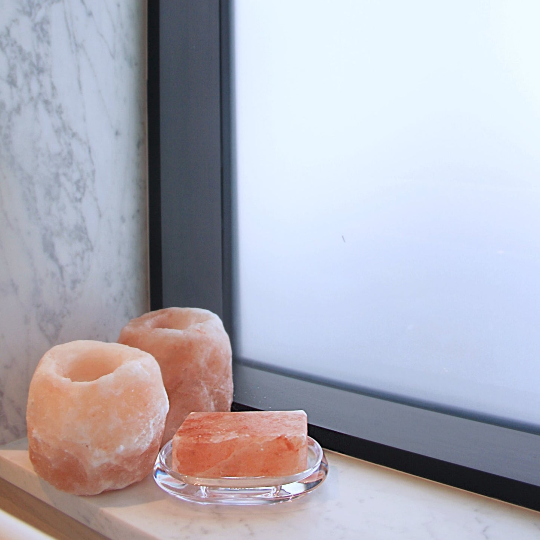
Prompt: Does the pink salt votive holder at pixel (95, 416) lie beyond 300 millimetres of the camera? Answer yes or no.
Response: Yes.

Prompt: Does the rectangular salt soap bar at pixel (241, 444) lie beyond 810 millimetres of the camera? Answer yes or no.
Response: No.

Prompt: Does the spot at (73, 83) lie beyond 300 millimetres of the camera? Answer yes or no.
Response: Yes.

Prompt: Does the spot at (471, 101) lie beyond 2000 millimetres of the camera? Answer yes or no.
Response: No.

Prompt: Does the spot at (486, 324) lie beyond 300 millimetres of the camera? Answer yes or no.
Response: Yes.

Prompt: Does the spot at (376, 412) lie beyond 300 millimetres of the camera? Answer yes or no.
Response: Yes.

